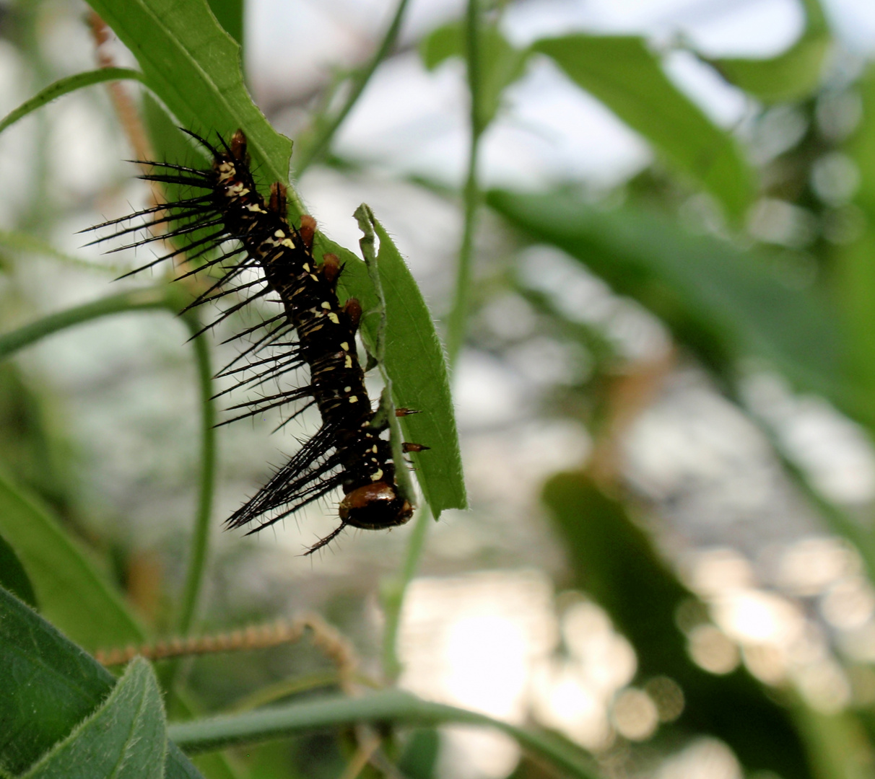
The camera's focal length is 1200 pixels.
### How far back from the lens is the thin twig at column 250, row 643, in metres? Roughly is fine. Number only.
0.06

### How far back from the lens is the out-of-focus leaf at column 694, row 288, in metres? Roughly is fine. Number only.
0.13

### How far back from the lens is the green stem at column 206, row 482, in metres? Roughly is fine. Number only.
0.07

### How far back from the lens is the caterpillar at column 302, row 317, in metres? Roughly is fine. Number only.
0.06

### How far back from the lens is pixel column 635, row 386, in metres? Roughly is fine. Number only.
0.19

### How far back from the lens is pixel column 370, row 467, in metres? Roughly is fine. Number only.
0.06

